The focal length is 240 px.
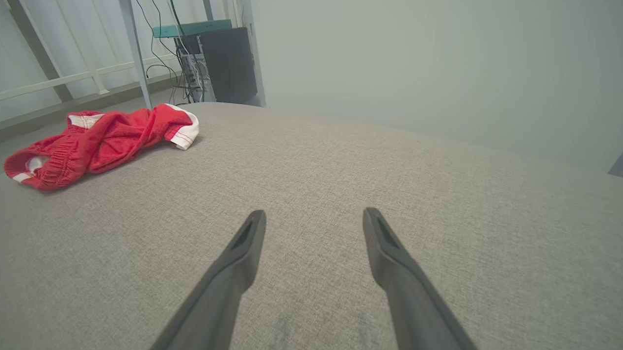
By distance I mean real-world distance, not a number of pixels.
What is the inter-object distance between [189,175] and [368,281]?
225mm

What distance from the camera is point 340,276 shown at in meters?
0.16

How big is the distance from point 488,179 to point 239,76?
4.186ft

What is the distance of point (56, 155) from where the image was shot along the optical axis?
27.0cm

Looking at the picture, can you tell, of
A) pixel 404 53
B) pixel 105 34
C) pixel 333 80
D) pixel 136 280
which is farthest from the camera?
pixel 105 34

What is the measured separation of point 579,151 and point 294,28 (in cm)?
72.0

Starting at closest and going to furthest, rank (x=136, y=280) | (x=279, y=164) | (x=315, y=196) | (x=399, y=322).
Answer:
(x=399, y=322)
(x=136, y=280)
(x=315, y=196)
(x=279, y=164)

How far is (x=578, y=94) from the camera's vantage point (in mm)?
448

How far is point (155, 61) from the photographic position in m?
1.60

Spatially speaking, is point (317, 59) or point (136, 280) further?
point (317, 59)

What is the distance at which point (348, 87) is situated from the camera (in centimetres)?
67.0

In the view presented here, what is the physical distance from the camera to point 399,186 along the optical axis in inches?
9.44

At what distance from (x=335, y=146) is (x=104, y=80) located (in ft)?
6.26

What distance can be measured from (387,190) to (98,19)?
2.03 metres

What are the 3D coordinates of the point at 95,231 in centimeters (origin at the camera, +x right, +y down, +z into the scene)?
(-20.1, 5.3, 22.0)

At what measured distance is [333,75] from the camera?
669 millimetres

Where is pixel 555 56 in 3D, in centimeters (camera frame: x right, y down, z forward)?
(46.1, -22.6, 43.9)

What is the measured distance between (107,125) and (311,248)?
0.987ft

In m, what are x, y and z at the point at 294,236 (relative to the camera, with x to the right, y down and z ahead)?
(-0.014, 0.049, 0.193)

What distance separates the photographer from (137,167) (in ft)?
1.00

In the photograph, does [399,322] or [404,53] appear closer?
[399,322]

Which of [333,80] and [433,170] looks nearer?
[433,170]

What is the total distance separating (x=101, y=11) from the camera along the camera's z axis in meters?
1.39
